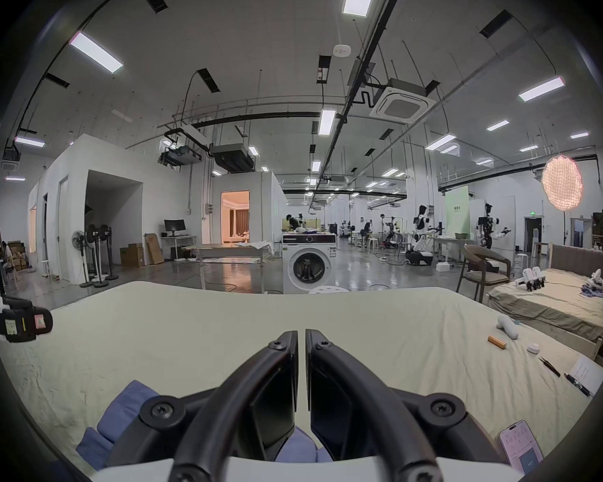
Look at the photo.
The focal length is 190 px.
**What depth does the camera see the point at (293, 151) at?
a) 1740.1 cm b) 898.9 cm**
b)

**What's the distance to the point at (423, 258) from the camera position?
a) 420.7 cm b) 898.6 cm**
a)

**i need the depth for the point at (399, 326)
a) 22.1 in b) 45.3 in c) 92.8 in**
a)

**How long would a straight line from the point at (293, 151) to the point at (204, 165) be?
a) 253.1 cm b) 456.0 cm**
b)

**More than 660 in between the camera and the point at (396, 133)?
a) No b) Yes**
a)

